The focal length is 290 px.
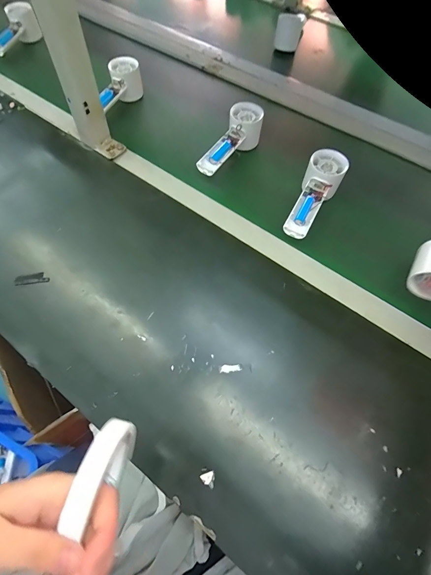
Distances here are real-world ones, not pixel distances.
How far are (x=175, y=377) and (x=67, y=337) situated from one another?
150mm

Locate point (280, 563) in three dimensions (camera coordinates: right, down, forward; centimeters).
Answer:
(6.1, 26.2, 27.6)

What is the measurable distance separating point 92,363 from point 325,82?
1.32 meters

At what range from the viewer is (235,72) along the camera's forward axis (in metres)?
0.67

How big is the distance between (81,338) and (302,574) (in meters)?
0.34

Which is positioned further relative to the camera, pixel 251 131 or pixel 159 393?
pixel 251 131

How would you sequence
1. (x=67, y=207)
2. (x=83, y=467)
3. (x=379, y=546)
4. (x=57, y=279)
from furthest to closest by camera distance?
(x=67, y=207), (x=57, y=279), (x=379, y=546), (x=83, y=467)

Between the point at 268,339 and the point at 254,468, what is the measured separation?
0.466 feet

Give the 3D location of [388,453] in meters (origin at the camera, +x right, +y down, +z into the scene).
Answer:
(0.187, 0.179, 0.314)

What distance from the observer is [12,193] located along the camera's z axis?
478mm

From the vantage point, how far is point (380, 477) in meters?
0.30

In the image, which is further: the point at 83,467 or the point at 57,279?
the point at 57,279

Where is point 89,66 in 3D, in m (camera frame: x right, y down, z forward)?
(-0.186, -0.326, 0.429)

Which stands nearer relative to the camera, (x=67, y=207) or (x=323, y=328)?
(x=323, y=328)

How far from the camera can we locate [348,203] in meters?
0.77

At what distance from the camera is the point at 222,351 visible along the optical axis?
36.2cm

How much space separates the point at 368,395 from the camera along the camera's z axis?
0.35 meters

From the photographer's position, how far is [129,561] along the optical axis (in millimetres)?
341

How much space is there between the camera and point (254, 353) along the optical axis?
361mm

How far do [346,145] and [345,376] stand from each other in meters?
0.59

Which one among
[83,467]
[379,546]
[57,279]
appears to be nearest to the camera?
[83,467]

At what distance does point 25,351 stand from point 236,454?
28.0 centimetres

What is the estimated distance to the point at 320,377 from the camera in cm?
34.8
